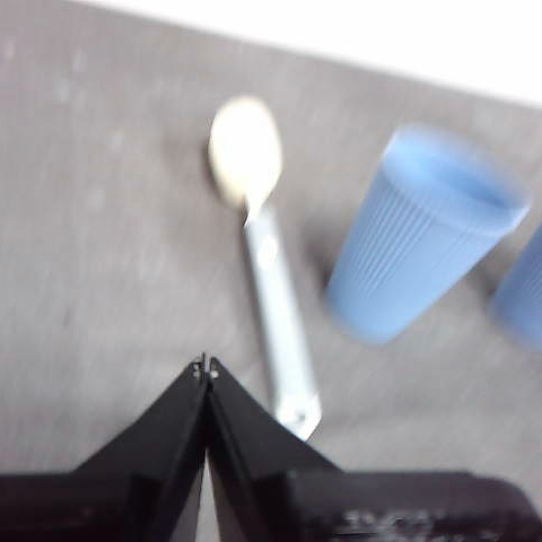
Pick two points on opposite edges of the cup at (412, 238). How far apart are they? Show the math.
Real size ≈ 7.1 cm
Edge pixels: (367, 193), (455, 281)
Apparent size = √((455 − 367)² + (281 − 193)²) = 124 px
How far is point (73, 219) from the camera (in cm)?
34.1
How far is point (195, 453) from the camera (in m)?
0.11
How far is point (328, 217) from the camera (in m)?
0.44
